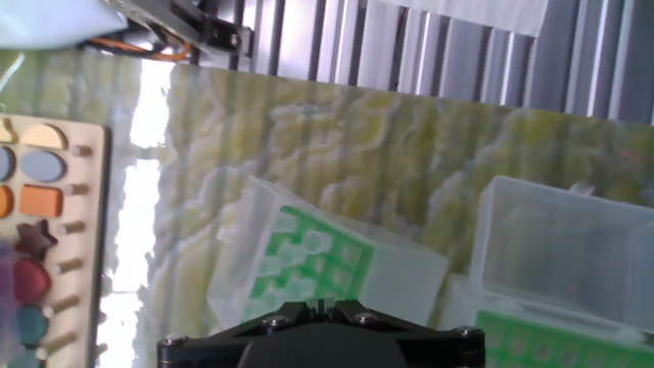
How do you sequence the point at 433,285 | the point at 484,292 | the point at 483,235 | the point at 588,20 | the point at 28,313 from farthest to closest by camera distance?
the point at 28,313
the point at 588,20
the point at 433,285
the point at 483,235
the point at 484,292

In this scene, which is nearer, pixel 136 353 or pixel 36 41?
pixel 36 41

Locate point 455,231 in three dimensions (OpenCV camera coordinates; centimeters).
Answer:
(12.0, 5.0, 44.3)

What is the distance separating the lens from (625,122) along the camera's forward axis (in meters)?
0.43

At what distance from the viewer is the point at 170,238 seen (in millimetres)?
468

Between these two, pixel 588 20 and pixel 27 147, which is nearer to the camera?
pixel 588 20

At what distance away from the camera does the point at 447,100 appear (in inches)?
17.31

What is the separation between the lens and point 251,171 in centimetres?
45.8

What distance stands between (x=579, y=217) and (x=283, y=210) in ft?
0.93

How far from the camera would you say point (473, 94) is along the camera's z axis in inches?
17.35

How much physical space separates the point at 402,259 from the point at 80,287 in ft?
1.09

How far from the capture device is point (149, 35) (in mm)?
460

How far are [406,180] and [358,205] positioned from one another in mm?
53

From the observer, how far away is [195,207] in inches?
18.28

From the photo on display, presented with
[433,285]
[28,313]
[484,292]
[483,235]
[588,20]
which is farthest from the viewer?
[28,313]

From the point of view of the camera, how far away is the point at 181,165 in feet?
1.52

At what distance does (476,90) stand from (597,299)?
223 mm

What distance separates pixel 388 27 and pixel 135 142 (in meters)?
0.28

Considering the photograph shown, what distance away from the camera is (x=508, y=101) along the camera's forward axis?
43.8 centimetres

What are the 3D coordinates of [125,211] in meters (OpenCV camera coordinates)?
(-0.208, 0.032, 0.471)

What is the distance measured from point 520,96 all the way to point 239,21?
28.1 centimetres

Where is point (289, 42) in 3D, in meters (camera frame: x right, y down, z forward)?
(-0.040, -0.135, 0.454)

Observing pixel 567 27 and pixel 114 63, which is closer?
pixel 567 27
